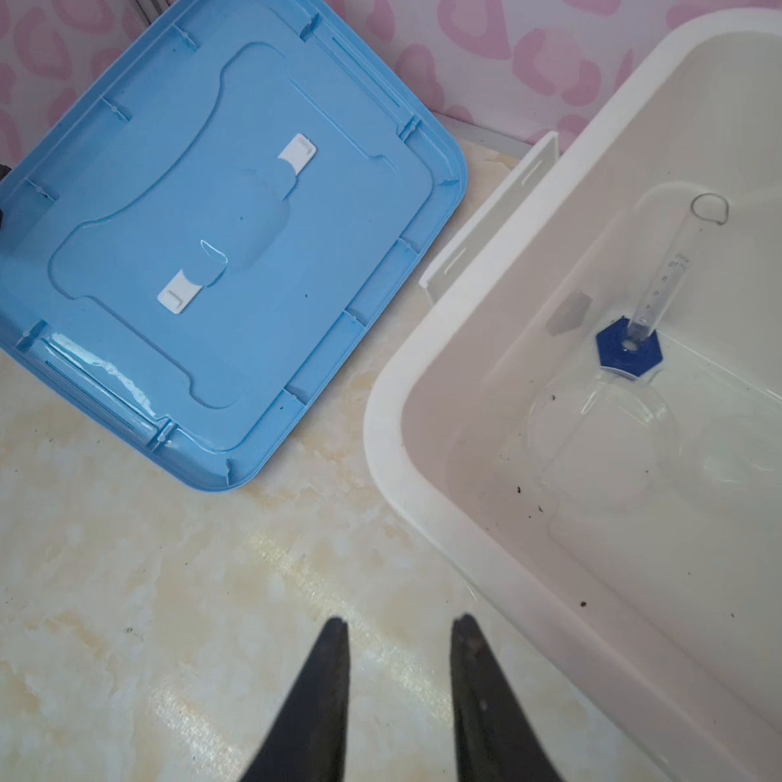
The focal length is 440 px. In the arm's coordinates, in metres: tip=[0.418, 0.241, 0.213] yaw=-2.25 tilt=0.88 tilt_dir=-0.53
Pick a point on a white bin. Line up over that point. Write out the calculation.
White bin: pixel (383, 419)
Spot straight below the gripper: (449, 608)
Error right in the image: about -0.008 m
Error up in the image: about 0.059 m
Image right, in the arm's axes = (cos(yaw), sin(yaw)) = (cos(-2.25), sin(-2.25)) = (-0.628, -0.778)
Image up, in the arm's axes = (-sin(yaw), cos(yaw)) = (0.778, -0.628)
Move = error right * image right + error up * image up = -0.008 * (-0.628, -0.778) + 0.059 * (0.778, -0.628) = (0.051, -0.031) m
Goal = tip + move = (0.418, 0.241) + (0.051, -0.031) = (0.469, 0.210) m
Distance to move = sqrt(0.051^2 + (-0.031)^2) = 0.060 m
Lined up to begin with (within 0.02 m)? 0.060 >= 0.02, so no
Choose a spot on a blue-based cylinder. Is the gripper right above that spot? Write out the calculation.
Blue-based cylinder: pixel (627, 346)
Spot straight below the gripper: (449, 608)
Error right in the image: about 0.135 m
Error up in the image: about 0.156 m
Image right, in the arm's axes = (cos(yaw), sin(yaw)) = (cos(-2.25), sin(-2.25)) = (-0.628, -0.778)
Image up, in the arm's axes = (-sin(yaw), cos(yaw)) = (0.778, -0.628)
Move = error right * image right + error up * image up = 0.135 * (-0.628, -0.778) + 0.156 * (0.778, -0.628) = (0.037, -0.203) m
Goal = tip + move = (0.418, 0.241) + (0.037, -0.203) = (0.455, 0.038) m
Distance to move = sqrt(0.037^2 + (-0.203)^2) = 0.206 m
Lined up (within 0.02 m)? 0.206 >= 0.02, so no
